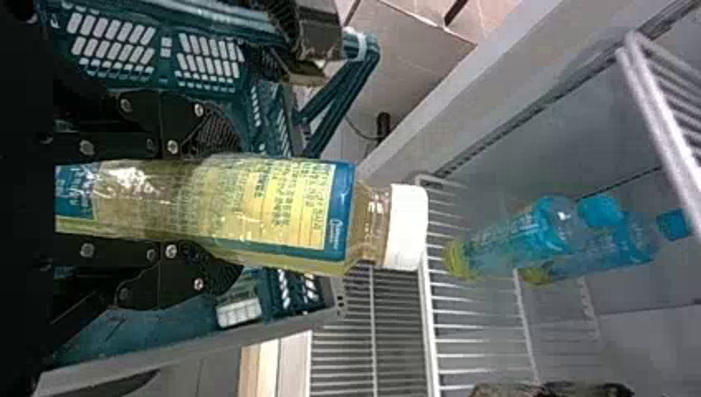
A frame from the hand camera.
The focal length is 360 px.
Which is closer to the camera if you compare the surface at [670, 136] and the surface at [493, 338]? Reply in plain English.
Should be the surface at [670, 136].
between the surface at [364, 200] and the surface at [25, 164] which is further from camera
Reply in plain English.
It would be the surface at [364, 200].
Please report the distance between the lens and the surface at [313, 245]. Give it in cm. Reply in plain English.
It's roughly 14.8 centimeters from the lens.
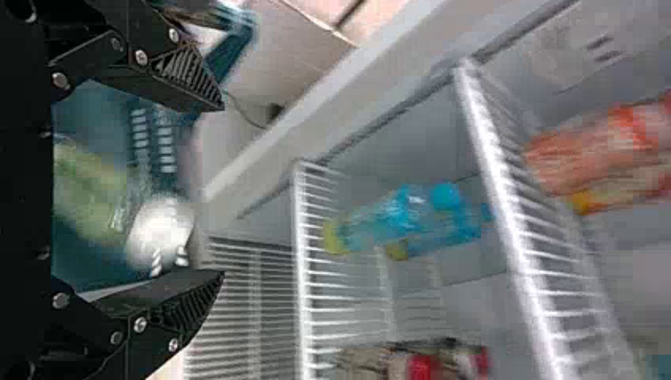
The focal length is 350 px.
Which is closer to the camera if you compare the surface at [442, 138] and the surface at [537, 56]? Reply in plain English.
Should be the surface at [537, 56].
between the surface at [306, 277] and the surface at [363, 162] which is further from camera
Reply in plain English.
It would be the surface at [363, 162].
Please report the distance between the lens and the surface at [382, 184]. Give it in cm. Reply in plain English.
It's roughly 65.8 centimeters from the lens.
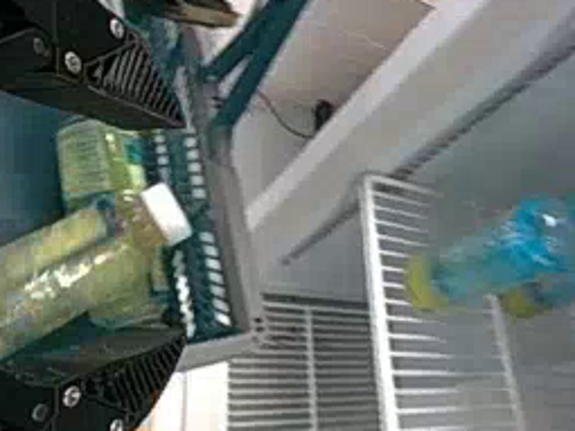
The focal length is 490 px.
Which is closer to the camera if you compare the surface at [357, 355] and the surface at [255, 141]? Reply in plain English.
Should be the surface at [357, 355].
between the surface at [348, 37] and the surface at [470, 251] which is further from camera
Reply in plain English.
It would be the surface at [348, 37].
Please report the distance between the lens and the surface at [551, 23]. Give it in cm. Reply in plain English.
It's roughly 34.0 centimeters from the lens.
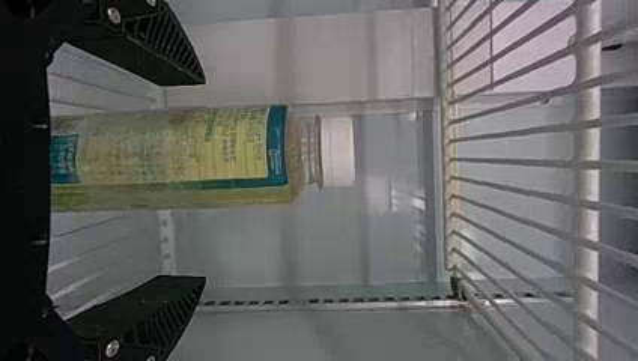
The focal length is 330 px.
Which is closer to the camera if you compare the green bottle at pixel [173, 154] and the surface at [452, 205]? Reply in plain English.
Should be the green bottle at pixel [173, 154].
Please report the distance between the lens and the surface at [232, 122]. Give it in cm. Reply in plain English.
It's roughly 16.1 centimeters from the lens.
